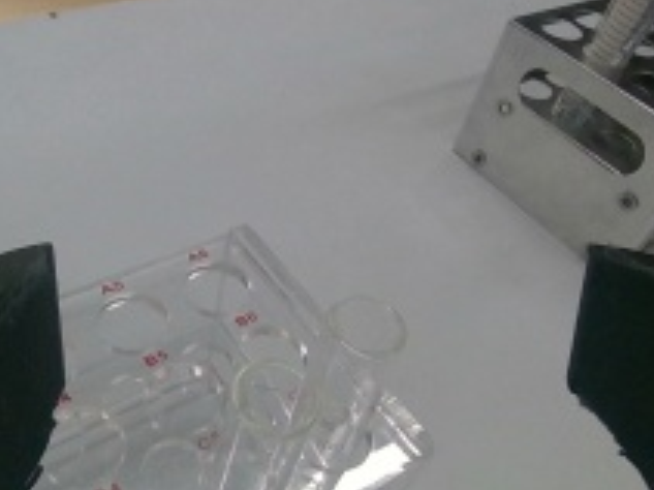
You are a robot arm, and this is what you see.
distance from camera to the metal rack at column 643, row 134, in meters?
0.279 m, roughly.
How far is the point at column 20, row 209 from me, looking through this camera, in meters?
The camera is 0.266 m from the point at column 20, row 209.
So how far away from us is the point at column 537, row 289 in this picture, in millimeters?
Somewhere near 298 mm.
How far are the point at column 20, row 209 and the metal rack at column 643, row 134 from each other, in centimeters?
Around 25.0 cm.
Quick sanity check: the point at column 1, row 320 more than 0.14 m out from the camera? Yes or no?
no
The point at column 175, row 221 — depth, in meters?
I'd say 0.279 m.
